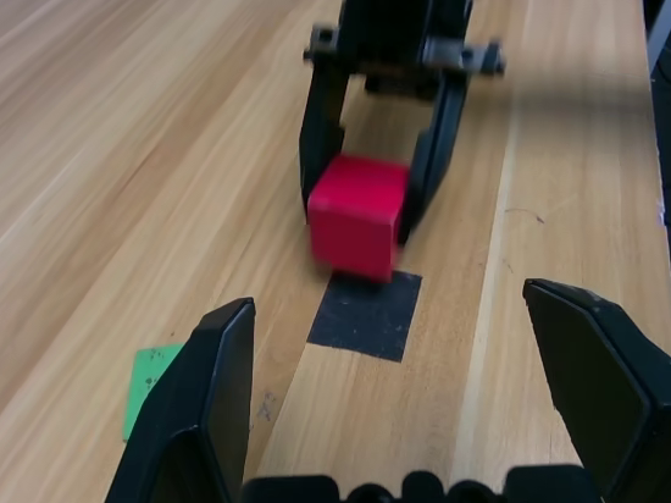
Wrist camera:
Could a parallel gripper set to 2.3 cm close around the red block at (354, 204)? No
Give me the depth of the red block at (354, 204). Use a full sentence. Seen from the camera, the red block at (354, 204) lies at a depth of 0.220 m.
